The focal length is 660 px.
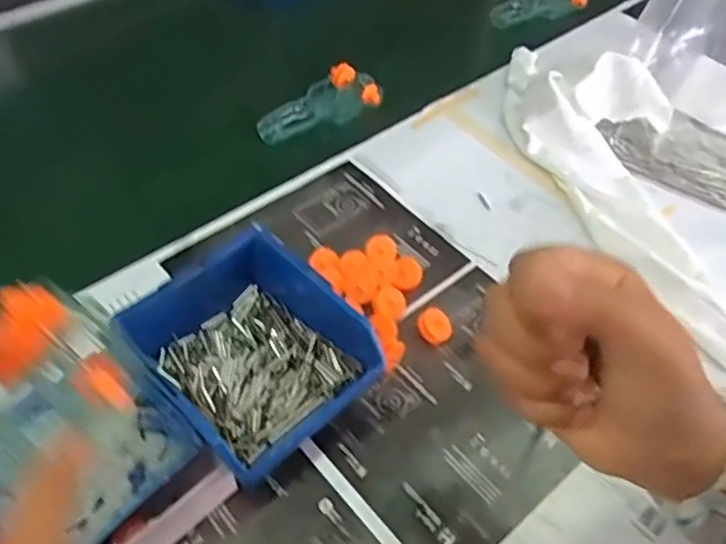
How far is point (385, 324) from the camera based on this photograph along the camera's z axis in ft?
1.43

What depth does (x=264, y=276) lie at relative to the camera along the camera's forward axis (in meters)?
0.43

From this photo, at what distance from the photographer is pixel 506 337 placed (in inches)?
10.79

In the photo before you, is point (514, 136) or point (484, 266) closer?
point (484, 266)

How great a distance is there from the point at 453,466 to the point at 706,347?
19.9 cm

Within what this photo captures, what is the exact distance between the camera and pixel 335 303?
0.39 metres

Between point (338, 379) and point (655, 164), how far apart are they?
1.134 feet

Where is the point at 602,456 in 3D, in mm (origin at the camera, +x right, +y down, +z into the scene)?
(104, 80, 287)

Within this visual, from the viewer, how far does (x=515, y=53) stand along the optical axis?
2.138 ft

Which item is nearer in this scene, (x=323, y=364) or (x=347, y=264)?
(x=323, y=364)

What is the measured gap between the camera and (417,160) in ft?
1.83

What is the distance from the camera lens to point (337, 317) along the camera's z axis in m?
0.40

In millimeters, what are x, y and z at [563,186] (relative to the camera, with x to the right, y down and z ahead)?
(166, -71, 547)

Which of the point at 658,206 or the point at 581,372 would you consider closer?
the point at 581,372

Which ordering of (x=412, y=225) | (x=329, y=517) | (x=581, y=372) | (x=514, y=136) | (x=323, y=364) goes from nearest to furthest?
(x=581, y=372) < (x=329, y=517) < (x=323, y=364) < (x=412, y=225) < (x=514, y=136)

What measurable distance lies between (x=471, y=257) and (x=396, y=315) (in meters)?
0.09

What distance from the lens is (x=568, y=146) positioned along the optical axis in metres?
0.56

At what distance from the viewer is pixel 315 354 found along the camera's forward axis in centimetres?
41.0

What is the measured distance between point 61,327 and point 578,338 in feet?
0.66

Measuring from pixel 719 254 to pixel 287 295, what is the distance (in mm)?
335

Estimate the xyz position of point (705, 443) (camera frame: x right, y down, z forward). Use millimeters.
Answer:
(138, 69, 267)

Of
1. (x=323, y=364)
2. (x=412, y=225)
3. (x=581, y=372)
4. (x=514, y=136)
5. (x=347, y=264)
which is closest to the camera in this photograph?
(x=581, y=372)
